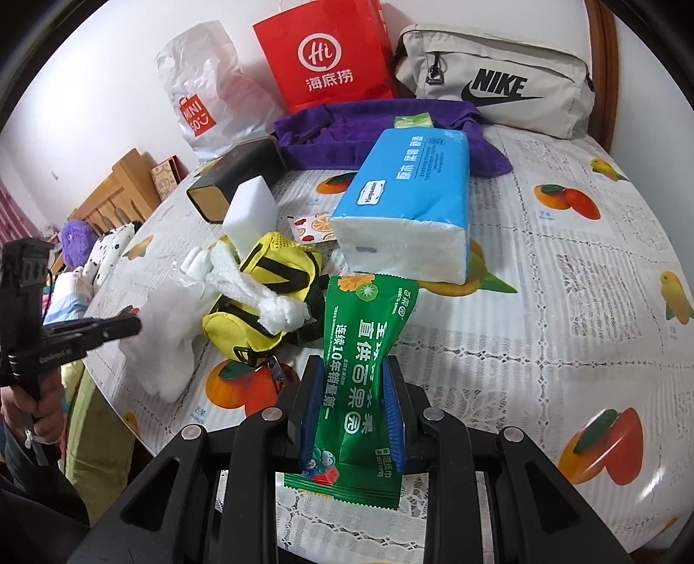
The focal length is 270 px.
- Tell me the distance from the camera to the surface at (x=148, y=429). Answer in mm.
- 161 mm.
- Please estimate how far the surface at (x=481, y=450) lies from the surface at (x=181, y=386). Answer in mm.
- 213 mm.
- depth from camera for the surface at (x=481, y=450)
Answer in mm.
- 63 mm.
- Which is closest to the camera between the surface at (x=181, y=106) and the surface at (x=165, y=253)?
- The surface at (x=165, y=253).
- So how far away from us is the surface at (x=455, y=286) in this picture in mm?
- 179 mm.
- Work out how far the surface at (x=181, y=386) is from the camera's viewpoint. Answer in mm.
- 176 mm.
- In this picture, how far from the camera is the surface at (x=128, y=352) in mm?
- 172 mm.
